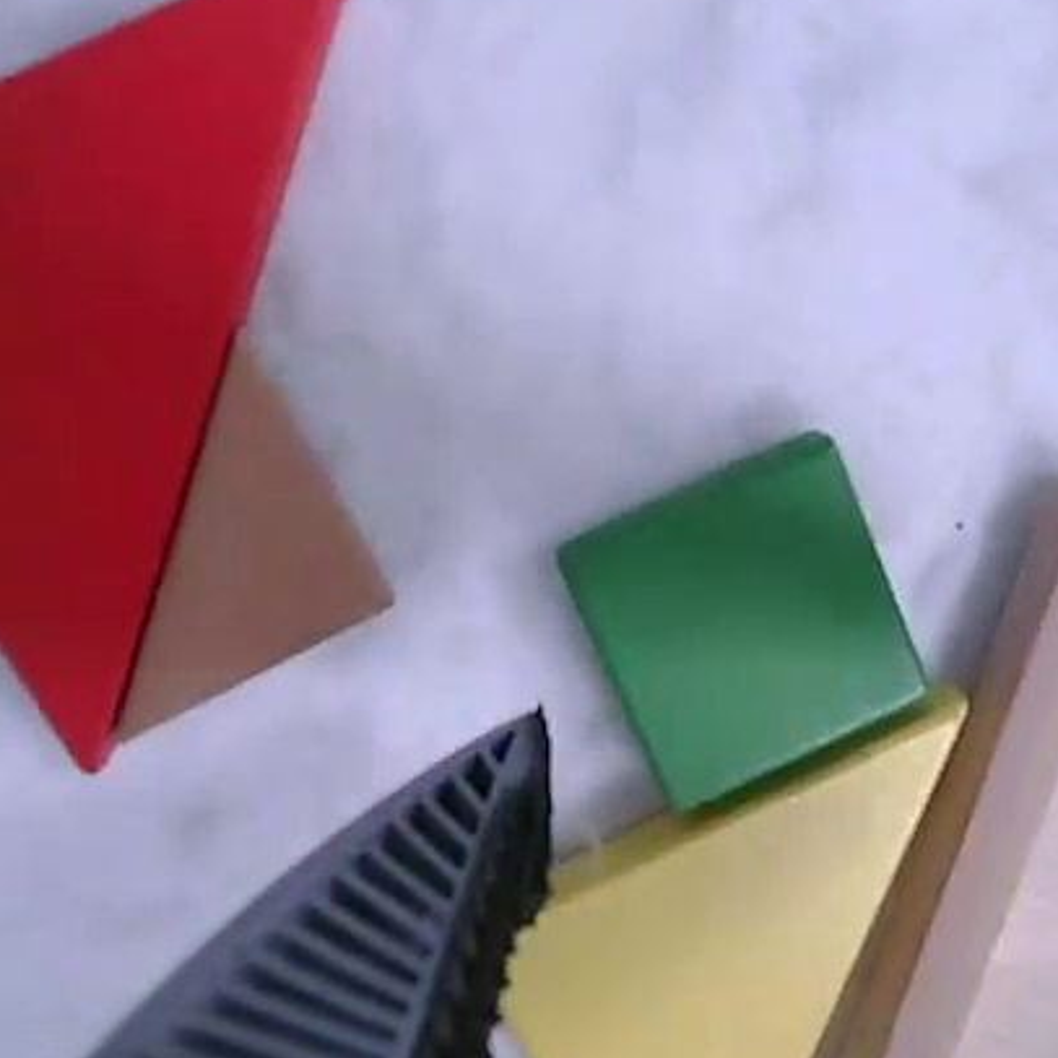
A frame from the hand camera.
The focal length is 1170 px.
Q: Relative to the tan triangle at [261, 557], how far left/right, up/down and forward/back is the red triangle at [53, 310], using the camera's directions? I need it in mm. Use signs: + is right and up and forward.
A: [-18, 25, -9]
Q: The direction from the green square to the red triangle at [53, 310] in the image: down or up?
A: up
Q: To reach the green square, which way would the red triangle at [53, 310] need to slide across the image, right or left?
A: right
